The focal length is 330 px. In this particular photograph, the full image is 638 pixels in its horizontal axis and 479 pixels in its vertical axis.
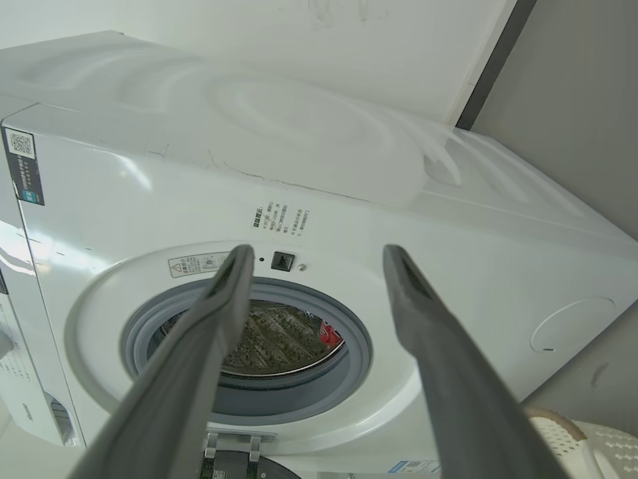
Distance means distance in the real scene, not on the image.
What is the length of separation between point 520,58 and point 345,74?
1.335ft

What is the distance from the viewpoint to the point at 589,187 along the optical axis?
541mm

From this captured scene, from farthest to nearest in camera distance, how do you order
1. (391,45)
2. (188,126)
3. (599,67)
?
(391,45) > (599,67) > (188,126)

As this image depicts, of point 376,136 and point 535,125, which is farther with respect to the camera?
point 535,125

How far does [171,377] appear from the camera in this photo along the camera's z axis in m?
0.07

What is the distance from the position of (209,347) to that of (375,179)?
306mm

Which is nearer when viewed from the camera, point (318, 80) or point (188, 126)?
point (188, 126)

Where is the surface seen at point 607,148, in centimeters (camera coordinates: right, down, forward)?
(46.6, -14.8, 52.1)

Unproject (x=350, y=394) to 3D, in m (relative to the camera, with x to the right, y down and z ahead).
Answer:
(0.050, 0.249, 0.533)

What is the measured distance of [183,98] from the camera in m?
0.40

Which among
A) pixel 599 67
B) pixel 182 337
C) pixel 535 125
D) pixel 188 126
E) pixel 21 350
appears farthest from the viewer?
pixel 535 125

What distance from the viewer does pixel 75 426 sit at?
1.699 feet

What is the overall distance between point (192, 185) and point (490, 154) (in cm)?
60.1

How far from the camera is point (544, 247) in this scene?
1.160ft

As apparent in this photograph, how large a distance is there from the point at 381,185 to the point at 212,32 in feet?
2.13

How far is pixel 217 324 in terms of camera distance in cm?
8.1

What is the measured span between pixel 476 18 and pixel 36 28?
0.99m

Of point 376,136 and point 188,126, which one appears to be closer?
point 188,126

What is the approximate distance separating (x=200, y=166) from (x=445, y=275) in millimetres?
272

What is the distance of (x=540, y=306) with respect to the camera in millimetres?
408

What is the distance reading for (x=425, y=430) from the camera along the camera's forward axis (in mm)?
570

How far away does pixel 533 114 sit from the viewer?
689 mm

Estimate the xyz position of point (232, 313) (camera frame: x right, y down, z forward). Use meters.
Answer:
(-0.023, 0.020, 0.088)
